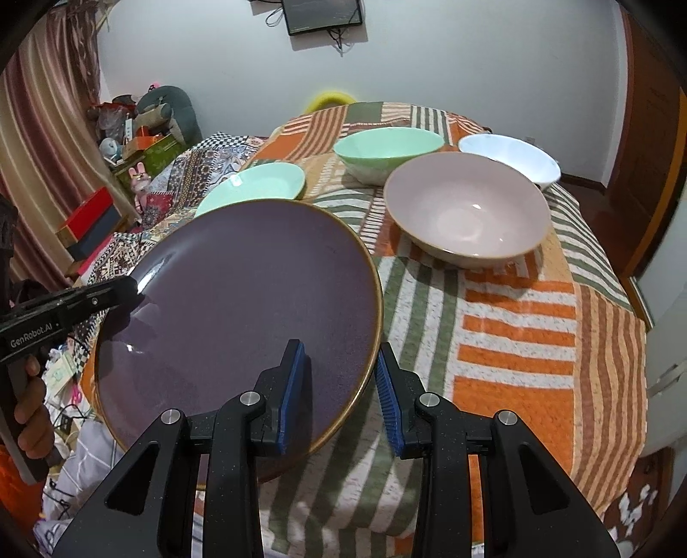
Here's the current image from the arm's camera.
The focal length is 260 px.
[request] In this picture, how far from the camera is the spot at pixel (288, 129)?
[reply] I'd say 75.9 cm.
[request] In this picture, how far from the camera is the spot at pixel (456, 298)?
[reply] I'd say 19.9 cm.
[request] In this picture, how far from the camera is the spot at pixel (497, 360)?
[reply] I'd say 16.7 cm.
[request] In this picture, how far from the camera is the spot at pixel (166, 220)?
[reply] I'd say 70.5 cm.
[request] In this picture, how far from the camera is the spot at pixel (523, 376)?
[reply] I'd say 15.6 cm.
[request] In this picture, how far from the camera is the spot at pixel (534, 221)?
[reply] I'd say 18.5 cm.
